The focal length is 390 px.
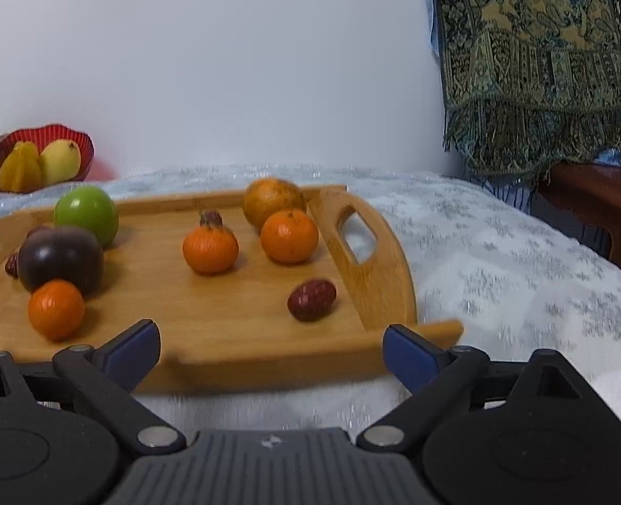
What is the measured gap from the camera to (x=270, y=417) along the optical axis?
0.17m

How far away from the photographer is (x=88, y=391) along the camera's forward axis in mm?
66

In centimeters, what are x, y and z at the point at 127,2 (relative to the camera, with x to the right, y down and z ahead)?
(-35.2, -49.4, 58.4)

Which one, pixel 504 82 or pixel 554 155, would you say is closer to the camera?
pixel 504 82

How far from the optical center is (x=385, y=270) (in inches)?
9.21

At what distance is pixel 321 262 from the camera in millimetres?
289

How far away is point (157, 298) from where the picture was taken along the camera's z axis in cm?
24.3

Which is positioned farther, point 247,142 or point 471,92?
point 247,142

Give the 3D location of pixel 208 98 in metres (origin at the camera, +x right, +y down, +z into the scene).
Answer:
(-0.194, -0.300, 0.692)

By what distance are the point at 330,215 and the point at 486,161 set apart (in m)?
0.44

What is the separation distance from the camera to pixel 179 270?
275mm

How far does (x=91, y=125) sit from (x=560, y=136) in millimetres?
974

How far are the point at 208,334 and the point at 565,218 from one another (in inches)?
26.83

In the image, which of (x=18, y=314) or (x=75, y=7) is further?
(x=75, y=7)

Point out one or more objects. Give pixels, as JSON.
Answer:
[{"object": "wooden side table", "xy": [616, 197]}]

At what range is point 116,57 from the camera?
0.63 meters

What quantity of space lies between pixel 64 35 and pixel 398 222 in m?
0.75

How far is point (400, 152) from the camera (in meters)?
0.79
